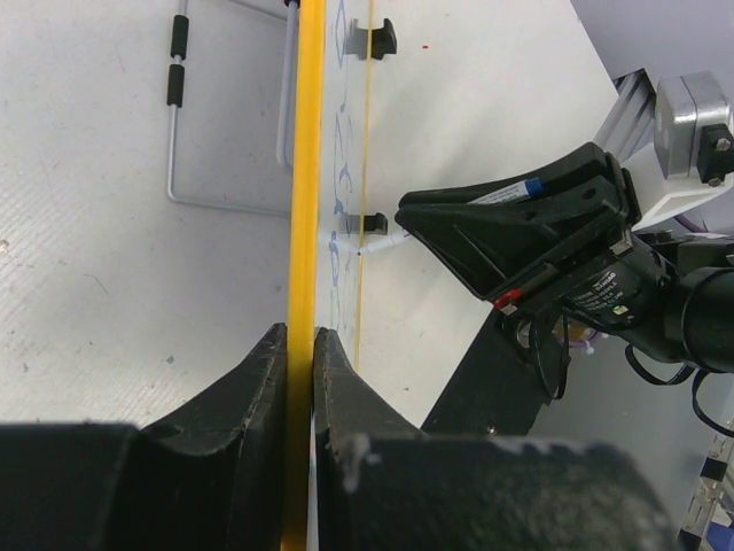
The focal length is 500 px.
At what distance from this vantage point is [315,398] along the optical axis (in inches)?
3.78

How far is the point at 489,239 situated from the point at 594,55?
0.431 meters

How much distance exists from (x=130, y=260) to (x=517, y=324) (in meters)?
0.387

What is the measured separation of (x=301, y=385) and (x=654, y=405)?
728 mm

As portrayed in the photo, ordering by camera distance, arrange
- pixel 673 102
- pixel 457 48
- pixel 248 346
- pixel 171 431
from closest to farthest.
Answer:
pixel 171 431
pixel 673 102
pixel 248 346
pixel 457 48

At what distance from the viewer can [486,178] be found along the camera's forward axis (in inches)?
20.06

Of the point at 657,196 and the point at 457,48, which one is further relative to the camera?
the point at 457,48

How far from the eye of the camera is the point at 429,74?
0.463m

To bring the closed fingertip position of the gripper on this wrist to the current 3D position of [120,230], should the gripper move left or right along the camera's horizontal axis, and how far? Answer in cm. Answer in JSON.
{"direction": "left", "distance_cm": 14.0}

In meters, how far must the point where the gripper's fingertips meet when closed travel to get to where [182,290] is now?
0.213

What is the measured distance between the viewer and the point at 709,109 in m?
0.253

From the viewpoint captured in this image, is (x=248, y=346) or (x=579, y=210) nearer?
(x=579, y=210)

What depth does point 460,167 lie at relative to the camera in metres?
0.486

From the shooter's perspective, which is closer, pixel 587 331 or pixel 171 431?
pixel 171 431

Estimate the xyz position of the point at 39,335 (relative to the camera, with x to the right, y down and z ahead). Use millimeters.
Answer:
(-199, 36, 281)

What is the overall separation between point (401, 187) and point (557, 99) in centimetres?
25.4

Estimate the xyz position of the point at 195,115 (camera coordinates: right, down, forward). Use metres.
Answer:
(-0.120, -0.111, 0.336)

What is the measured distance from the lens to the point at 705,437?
2.605ft

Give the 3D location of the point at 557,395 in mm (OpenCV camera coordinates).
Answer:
(207, 131, 560)

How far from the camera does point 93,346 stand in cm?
29.9

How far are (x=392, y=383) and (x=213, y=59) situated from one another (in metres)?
0.298

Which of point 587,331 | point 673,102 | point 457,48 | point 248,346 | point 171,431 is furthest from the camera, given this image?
point 587,331

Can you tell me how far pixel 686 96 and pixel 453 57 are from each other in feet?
0.851

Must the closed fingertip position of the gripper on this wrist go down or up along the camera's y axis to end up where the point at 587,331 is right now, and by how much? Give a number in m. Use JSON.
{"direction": "down", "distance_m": 0.046}

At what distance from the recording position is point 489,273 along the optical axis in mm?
331

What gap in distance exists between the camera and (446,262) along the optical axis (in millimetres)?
334

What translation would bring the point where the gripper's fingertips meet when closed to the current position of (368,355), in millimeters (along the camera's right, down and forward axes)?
(20, 49, 278)
